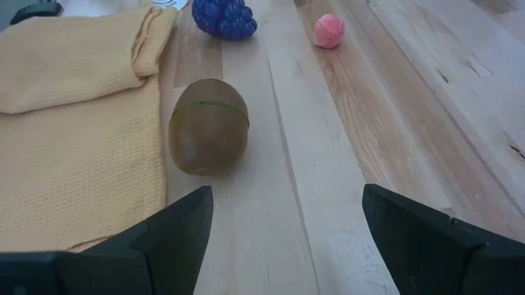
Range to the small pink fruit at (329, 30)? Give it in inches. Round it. 9 inches or so.
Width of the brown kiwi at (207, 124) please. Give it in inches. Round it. Something like 2 inches.
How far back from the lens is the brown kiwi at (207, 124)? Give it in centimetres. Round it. The brown kiwi at (207, 124) sits about 15 centimetres away.
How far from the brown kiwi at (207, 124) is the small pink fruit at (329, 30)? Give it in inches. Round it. roughly 6 inches
